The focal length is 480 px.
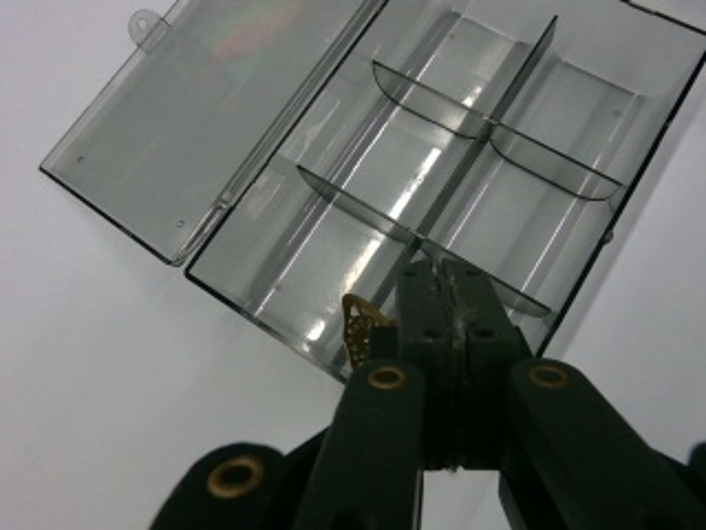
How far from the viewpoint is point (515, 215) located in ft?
0.685

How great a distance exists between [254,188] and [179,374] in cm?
9.0

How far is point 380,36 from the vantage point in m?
0.214

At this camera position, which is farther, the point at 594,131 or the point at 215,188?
the point at 215,188

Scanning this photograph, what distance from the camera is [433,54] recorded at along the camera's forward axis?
0.238 metres

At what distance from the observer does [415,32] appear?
0.787ft

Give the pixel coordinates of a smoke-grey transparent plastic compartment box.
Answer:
(451, 166)

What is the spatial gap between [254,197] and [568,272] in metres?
0.135

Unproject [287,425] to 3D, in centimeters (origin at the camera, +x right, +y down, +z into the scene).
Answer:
(-2.7, 6.7, 20.4)

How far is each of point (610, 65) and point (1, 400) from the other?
0.315m

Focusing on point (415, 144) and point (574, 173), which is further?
point (415, 144)

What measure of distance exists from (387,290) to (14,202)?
0.195 metres

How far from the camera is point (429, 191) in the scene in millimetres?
219

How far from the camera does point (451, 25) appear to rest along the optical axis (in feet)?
0.789

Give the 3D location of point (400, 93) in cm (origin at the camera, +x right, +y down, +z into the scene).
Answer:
(2.3, -8.0, 22.3)

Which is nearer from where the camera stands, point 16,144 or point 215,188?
point 215,188

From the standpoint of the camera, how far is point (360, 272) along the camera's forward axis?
0.703ft

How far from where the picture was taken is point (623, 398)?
183mm
